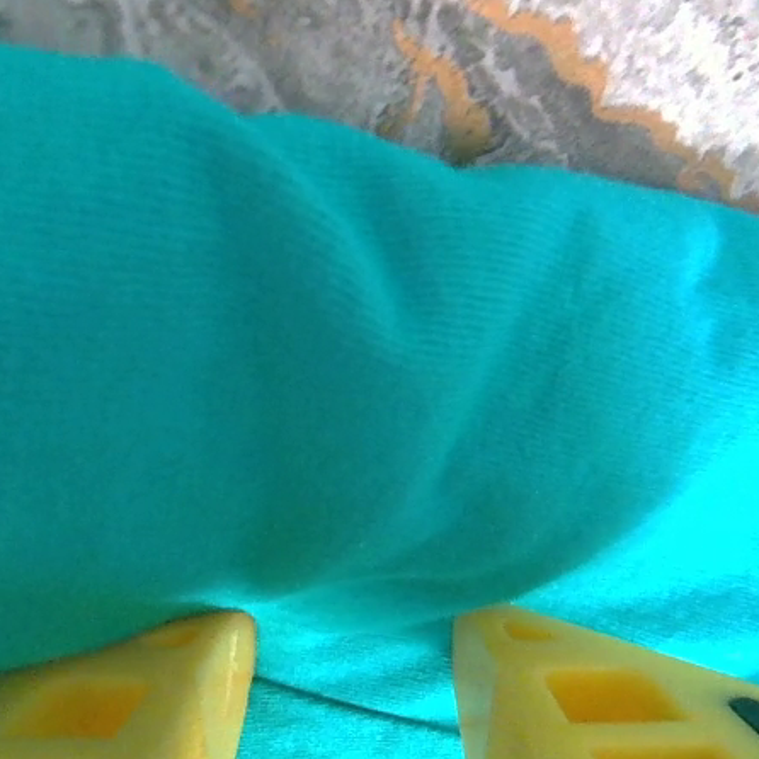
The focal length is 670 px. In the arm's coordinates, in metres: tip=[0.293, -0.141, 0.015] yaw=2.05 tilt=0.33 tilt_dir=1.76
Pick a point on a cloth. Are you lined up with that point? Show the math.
Cloth: pixel (138, 354)
Where the gripper would land: (339, 636)
Error right in the picture ≈ -0.020 m
Error up in the picture ≈ 0.049 m
Picture right, in the arm's axes = (cos(yaw), sin(yaw)) = (cos(2.05), sin(2.05)) = (-0.461, 0.887)
Picture up, in the arm's axes = (-sin(yaw), cos(yaw)) = (-0.887, -0.461)
Move = error right × picture right + error up × picture up = -0.020 × (-0.461, 0.887) + 0.049 × (-0.887, -0.461) = (-0.034, -0.040) m
New position = tip + move = (0.293, -0.141) + (-0.034, -0.040) = (0.259, -0.181) m
Distance to move = √((-0.034)² + (-0.040)²) = 0.052 m
Lined up (within 0.02 m)? 0.052 ≥ 0.02, so no
